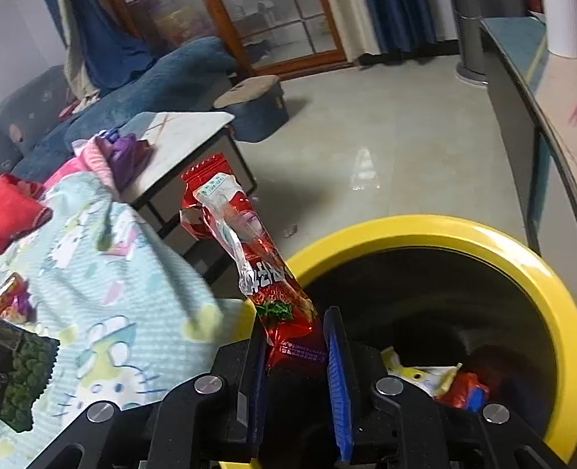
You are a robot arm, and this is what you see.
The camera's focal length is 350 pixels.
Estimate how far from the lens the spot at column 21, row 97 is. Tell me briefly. The depth of the spot at column 21, row 97 is 2.19 meters.
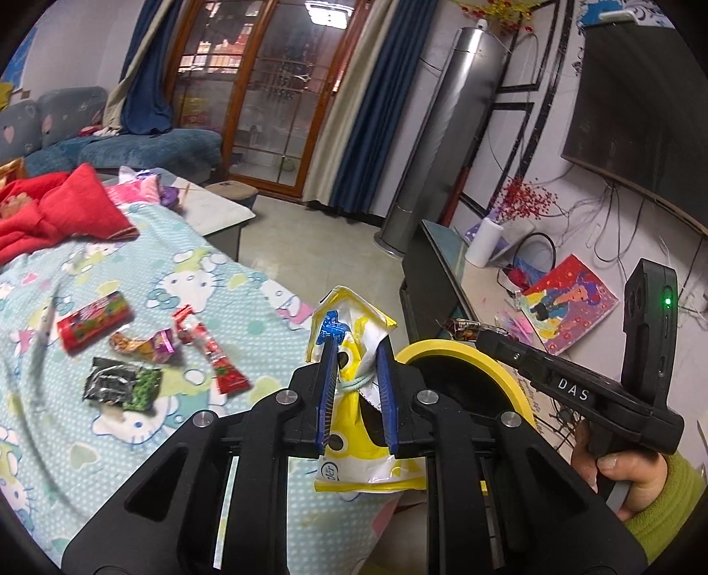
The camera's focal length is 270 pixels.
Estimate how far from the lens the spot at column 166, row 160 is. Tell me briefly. The depth of the spot at column 166, row 160 is 1.22 meters.
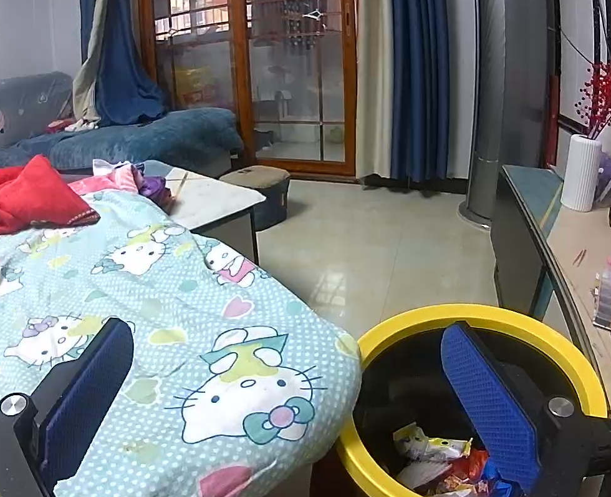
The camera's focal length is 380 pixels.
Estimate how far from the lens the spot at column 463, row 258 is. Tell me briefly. The depth of the spot at column 463, row 258 is 1.53 meters.
